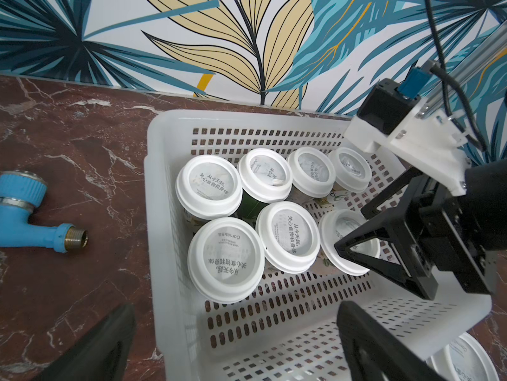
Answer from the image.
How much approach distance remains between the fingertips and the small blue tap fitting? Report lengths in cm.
11.1 centimeters.
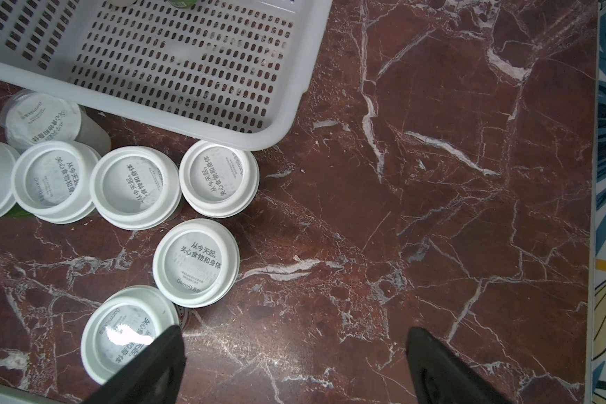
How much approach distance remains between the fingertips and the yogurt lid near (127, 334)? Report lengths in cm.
6.9 centimeters.
